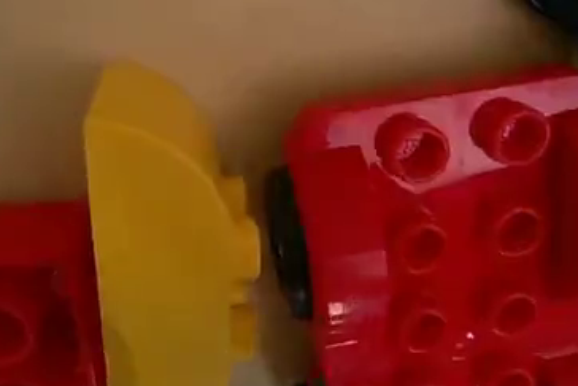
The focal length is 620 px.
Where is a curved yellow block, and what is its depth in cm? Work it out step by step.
Position in the image: (164, 264)
Opposite edges: (96, 266), (260, 249)
Span in pixels = √((260 - 96)² + (266 - 249)²) = 165 px
Real span ≈ 2.4 cm
Depth = focal length × real span / span in pixels = 620 × 2.4 / 165 = 9.0 cm
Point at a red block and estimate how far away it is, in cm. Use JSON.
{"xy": [2, 374], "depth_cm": 10.0}
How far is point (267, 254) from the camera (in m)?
0.124
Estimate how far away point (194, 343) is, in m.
0.097
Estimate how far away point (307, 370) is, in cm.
14.0
